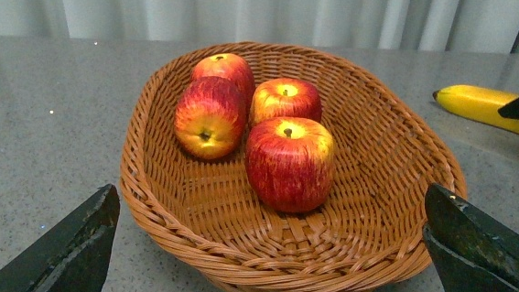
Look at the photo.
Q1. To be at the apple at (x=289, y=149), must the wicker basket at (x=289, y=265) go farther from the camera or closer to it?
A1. farther

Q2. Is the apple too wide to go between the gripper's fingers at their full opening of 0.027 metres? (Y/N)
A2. Y

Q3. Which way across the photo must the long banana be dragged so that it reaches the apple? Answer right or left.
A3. left

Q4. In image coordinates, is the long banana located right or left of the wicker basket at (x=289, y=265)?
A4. right

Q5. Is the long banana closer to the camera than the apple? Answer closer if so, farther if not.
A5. farther

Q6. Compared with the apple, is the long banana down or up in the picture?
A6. up

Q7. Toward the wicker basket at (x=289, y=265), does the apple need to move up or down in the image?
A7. down

